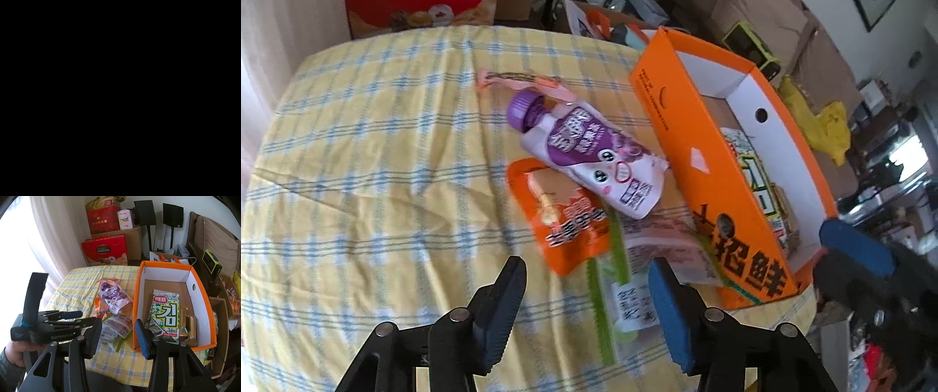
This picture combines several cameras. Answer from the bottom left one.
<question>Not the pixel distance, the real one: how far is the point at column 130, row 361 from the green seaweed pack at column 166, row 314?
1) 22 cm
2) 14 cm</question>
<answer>2</answer>
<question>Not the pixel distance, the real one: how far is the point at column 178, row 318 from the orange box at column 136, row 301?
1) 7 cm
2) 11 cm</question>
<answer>2</answer>
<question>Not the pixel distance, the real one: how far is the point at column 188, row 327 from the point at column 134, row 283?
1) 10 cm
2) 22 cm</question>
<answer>2</answer>
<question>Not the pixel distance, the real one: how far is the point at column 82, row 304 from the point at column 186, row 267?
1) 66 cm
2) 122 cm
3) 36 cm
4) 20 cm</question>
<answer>3</answer>
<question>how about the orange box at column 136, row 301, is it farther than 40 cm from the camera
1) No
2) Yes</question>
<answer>1</answer>
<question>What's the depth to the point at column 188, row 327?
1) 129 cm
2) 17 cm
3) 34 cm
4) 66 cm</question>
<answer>2</answer>
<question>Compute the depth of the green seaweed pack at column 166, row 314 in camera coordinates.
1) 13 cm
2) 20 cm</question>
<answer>2</answer>
